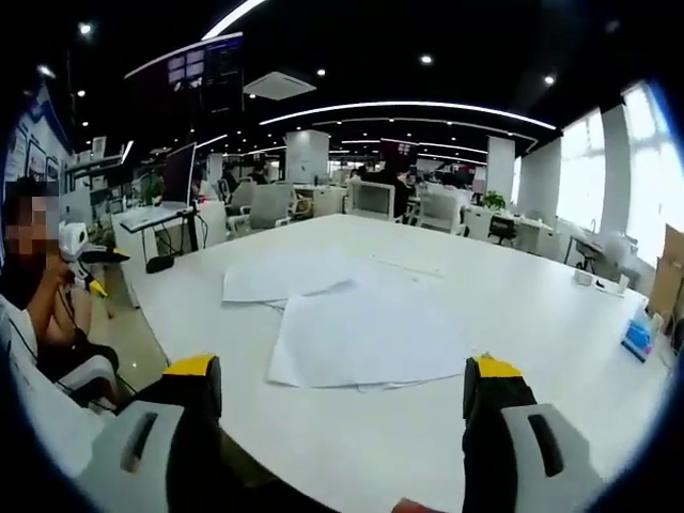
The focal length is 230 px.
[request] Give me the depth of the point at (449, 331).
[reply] around 0.350 m
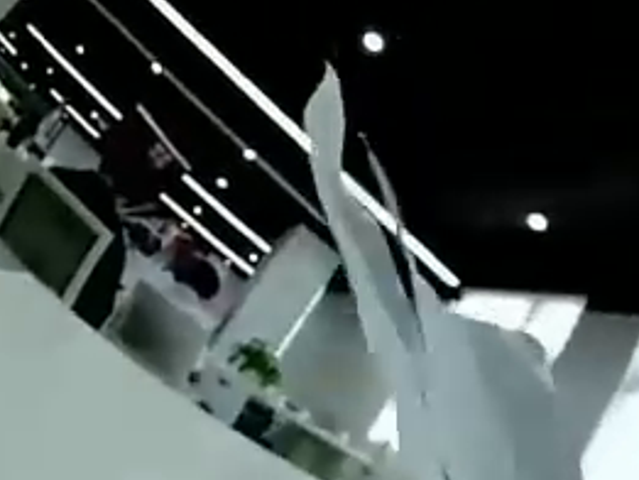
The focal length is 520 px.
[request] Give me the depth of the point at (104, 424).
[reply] around 0.475 m
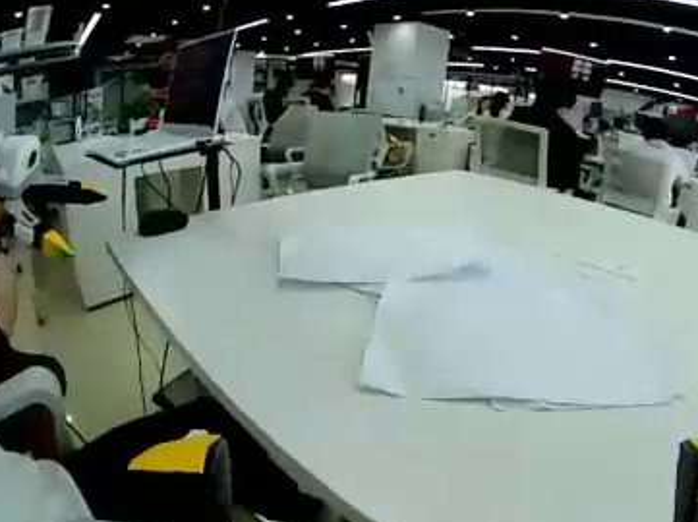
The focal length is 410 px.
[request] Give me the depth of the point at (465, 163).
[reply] around 4.027 m
